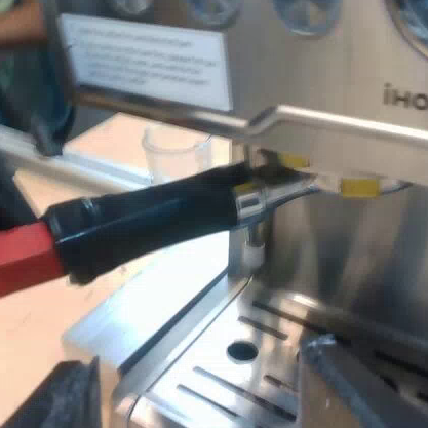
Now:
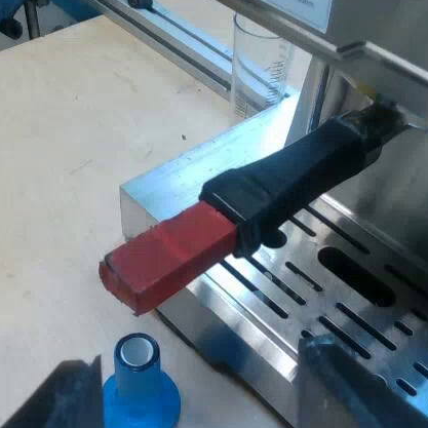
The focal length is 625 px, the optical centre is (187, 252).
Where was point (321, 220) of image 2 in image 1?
[289, 319]
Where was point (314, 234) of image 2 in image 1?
[286, 336]
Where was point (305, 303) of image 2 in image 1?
[295, 418]
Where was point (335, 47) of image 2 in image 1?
[244, 122]
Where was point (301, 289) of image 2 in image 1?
[289, 404]
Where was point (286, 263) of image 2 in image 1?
[265, 377]
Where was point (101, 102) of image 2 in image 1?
hidden
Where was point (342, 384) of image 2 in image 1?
on the gripper
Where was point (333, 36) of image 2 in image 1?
[239, 111]
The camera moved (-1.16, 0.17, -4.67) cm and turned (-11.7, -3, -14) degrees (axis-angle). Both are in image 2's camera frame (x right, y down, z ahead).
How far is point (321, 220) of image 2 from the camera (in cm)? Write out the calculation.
Match in image 1: (289, 319)
Lens distortion: small
Without the rotation = (289, 319) rotated by (11.7, 3, 14) degrees = (318, 219)
Shift in x = 318 - 321 = -3 px, too small to triangulate
Estimated depth ≈ 42.4 cm
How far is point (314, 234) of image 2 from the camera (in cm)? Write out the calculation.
Match in image 1: (286, 336)
Lens distortion: small
Without the rotation = (286, 336) rotated by (11.7, 3, 14) degrees = (311, 235)
Shift in x = 311 - 314 = -3 px, too small to triangulate
Estimated depth ≈ 41.5 cm
